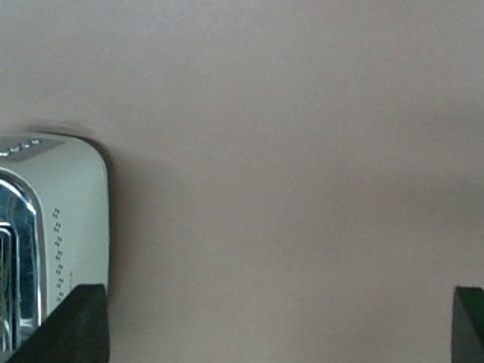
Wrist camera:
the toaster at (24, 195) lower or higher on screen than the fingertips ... Higher
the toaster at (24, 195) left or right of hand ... Left
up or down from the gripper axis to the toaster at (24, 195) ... Down
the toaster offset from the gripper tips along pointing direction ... 12.8 in
